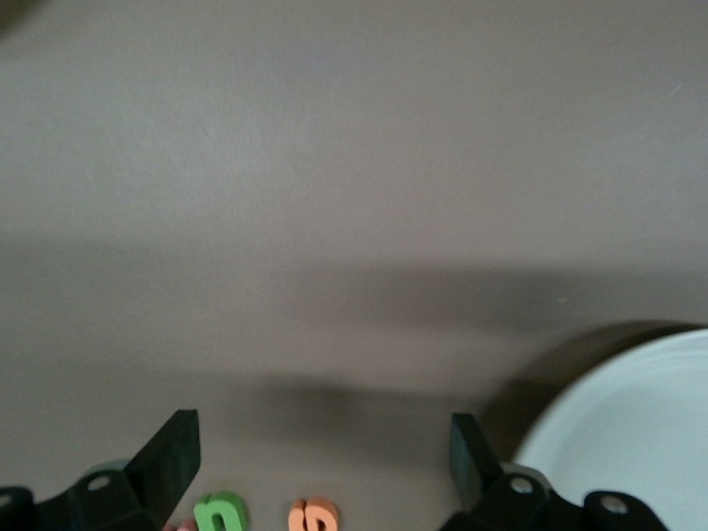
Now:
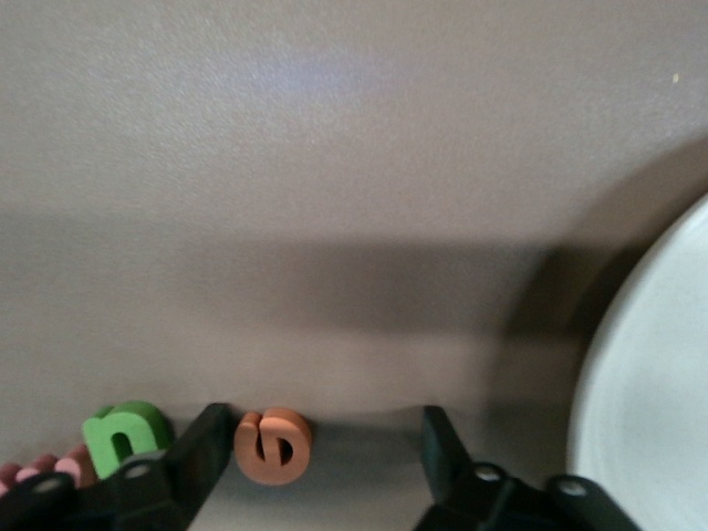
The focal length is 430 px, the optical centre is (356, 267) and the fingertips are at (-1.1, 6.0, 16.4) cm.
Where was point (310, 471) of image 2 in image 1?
out of view
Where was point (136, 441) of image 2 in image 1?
[227, 520]
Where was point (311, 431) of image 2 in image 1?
[338, 514]
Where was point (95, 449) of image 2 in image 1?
[202, 524]
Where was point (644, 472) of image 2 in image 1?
out of view
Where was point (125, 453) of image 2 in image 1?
[220, 527]
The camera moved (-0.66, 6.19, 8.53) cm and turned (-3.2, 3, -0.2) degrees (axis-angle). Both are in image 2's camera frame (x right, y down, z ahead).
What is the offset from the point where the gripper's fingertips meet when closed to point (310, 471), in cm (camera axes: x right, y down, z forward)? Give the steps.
In image 1: out of view, so can't triangulate
Estimated depth ≈ 15.3 cm
Right of the camera = (x − centre x) × depth ÷ focal length = (310 − 356) × 15.3 ÷ 430 = -1.6 cm
Down from the camera = (y − centre y) × depth ÷ focal length = (471 − 267) × 15.3 ÷ 430 = 7.3 cm
From the fingertips = (right, down, depth) − fingertips = (-1.6, 7.3, 15.3) − (-1.1, 6.0, 16.4) = (-0.5, 1.3, -1.1) cm
If I closed now, would that point be between the fingertips? maybe
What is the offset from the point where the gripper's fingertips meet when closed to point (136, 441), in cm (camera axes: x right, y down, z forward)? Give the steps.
In image 1: (227, 520)
Lens distortion: small
Corrected for the turn = (227, 520) rotated by (3.2, -3, 0.2) degrees = (206, 492)
Parallax in x = 206 − 136 = 70 px
Pixels from centre = 206 − 356 = -150 px
Depth = (focal length × move right − pixels from centre × move ahead) ÷ parallax = (430 × (-0.66) − (-150) × 8.53) ÷ 70 = (-283.8 − (-1279.5)) ÷ 70 = 995.7 ÷ 70 = 14.2 cm
Right of the camera = (x − centre x) × depth ÷ focal length = (136 − 356) × 14.2 ÷ 430 = -7.3 cm
Down from the camera = (y − centre y) × depth ÷ focal length = (441 − 267) × 14.2 ÷ 430 = 5.7 cm
From the fingertips = (right, down, depth) − fingertips = (-7.3, 5.7, 14.2) − (-1.1, 6.0, 16.4) = (-6.2, -0.3, -2.2) cm
If I closed now, would that point be between the fingertips? no
